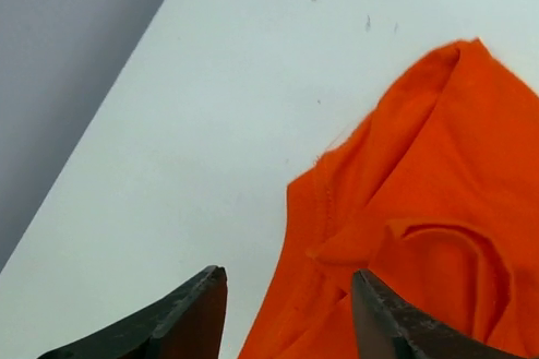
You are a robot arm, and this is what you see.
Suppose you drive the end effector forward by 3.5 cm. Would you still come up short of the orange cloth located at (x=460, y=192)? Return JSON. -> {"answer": true}
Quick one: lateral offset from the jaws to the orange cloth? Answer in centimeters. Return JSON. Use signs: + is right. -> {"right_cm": 9.0}
